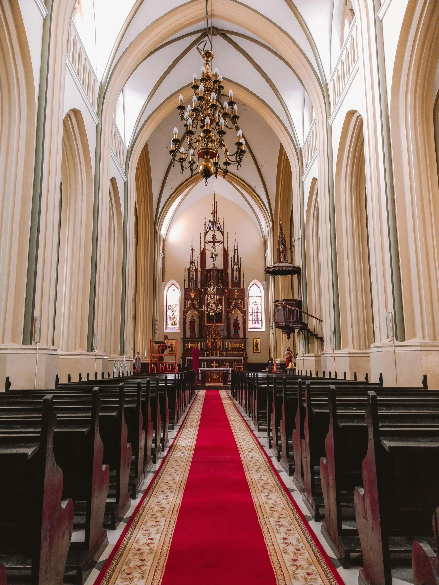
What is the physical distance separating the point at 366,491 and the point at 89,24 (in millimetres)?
11268

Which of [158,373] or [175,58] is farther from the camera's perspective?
[158,373]

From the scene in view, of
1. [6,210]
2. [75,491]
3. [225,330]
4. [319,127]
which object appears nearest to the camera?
[75,491]

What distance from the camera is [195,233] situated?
25.6 meters

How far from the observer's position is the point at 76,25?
372 inches

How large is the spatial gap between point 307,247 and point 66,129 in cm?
791

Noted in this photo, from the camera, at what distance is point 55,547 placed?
77.2 inches

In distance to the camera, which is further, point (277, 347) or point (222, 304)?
point (222, 304)

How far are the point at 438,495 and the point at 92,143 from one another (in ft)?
32.9

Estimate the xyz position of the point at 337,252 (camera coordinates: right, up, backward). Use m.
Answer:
(2.78, 0.94, -10.06)

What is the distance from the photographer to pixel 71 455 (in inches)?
99.7

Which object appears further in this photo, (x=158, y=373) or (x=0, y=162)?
(x=158, y=373)

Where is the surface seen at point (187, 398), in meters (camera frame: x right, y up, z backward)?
(-0.84, -2.75, -11.13)

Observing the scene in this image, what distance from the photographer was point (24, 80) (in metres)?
6.55

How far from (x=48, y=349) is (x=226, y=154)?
543cm

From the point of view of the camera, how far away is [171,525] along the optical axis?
3.02m

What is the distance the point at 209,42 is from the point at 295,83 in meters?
2.93

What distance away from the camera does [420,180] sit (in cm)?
653

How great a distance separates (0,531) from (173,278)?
77.4 feet

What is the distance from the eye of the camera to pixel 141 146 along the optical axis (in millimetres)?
14438

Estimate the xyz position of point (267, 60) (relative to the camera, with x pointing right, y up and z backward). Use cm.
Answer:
(151, 726, -1337)

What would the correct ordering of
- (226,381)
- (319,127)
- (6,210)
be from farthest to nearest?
(226,381), (319,127), (6,210)

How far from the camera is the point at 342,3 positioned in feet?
32.2
